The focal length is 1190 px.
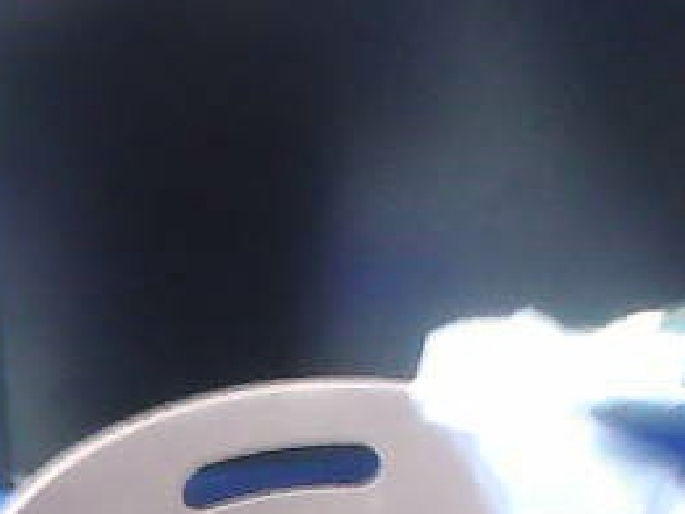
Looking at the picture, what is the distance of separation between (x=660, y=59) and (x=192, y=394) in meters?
0.246

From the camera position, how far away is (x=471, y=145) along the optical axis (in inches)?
19.54

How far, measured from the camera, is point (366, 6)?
0.458m

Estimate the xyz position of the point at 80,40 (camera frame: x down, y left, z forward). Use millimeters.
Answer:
(-78, 95, 441)

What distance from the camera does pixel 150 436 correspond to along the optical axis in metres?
0.365

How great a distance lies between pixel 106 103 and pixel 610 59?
20.6 cm

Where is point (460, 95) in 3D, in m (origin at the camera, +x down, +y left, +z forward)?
(-0.066, -0.048, 0.484)

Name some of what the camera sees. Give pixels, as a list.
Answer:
- white paper ball [565,457]

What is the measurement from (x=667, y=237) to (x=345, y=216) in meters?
0.156

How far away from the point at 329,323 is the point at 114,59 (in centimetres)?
14.7

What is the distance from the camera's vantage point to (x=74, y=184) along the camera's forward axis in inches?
18.28

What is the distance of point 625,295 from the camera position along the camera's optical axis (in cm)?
54.9

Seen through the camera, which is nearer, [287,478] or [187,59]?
[287,478]

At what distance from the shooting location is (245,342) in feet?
1.678

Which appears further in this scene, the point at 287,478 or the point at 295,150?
the point at 295,150

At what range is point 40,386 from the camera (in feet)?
1.635

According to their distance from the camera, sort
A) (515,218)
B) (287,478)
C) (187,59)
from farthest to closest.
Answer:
(515,218) → (187,59) → (287,478)

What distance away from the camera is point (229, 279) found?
49.7cm
